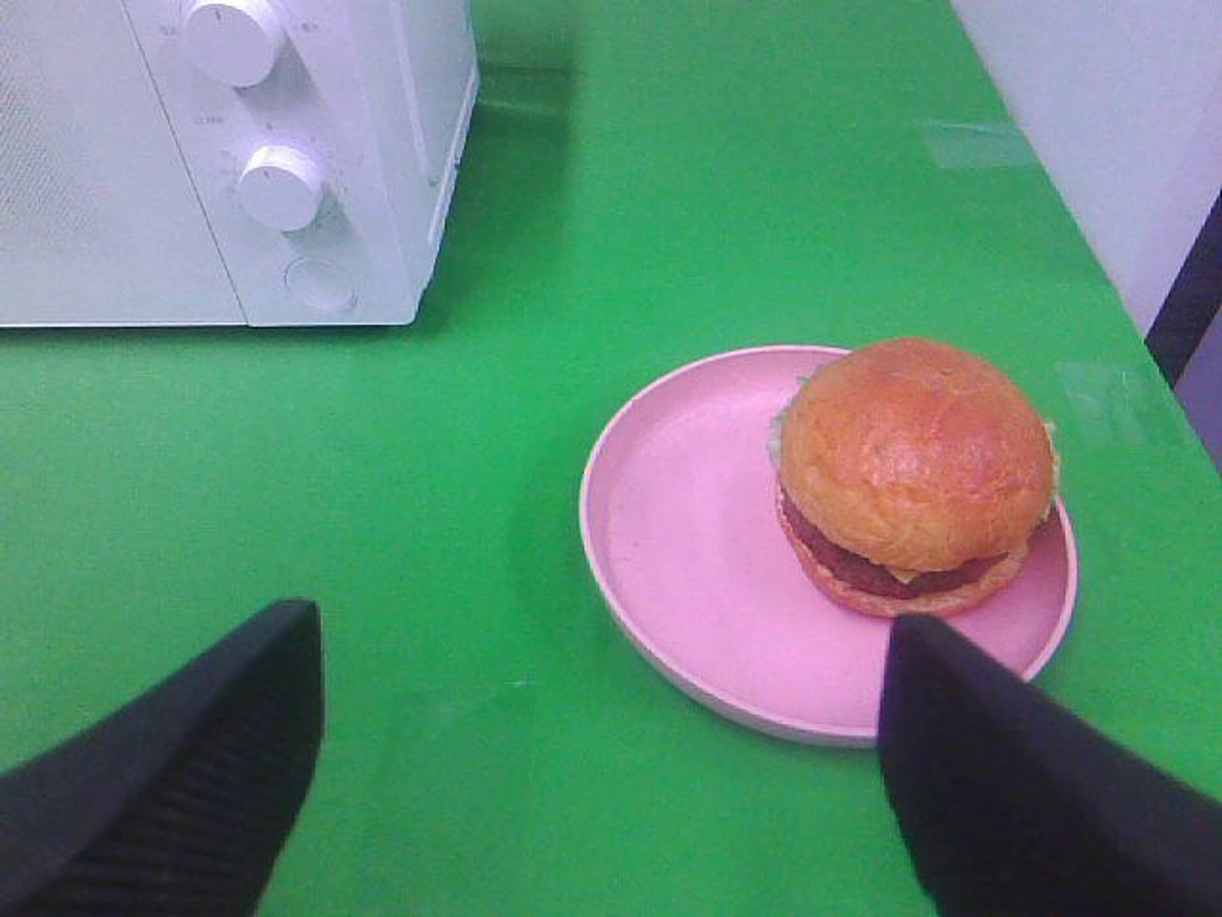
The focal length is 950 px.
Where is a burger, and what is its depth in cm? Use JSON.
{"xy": [915, 469], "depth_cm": 33.4}
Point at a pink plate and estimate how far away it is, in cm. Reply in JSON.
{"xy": [688, 554], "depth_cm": 42.3}
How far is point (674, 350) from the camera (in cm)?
52.0
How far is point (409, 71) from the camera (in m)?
0.492
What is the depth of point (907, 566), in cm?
34.5
